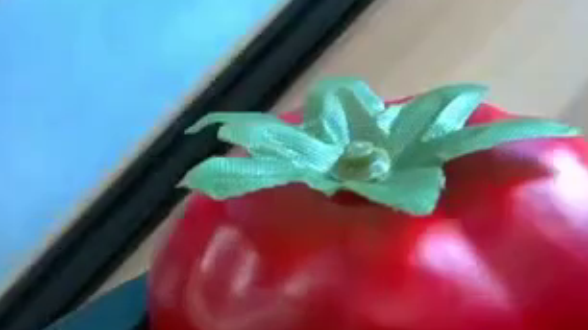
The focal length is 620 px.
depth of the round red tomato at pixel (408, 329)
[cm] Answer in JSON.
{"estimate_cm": 6.3}

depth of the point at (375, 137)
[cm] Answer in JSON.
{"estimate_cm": 8.3}

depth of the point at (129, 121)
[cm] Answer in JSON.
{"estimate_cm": 132.4}

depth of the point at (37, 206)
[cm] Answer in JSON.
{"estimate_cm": 131.1}

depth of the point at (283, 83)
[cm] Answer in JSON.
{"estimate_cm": 28.3}

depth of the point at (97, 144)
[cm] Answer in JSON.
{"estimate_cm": 132.7}

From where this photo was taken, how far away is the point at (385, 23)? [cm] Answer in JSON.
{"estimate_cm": 28.4}

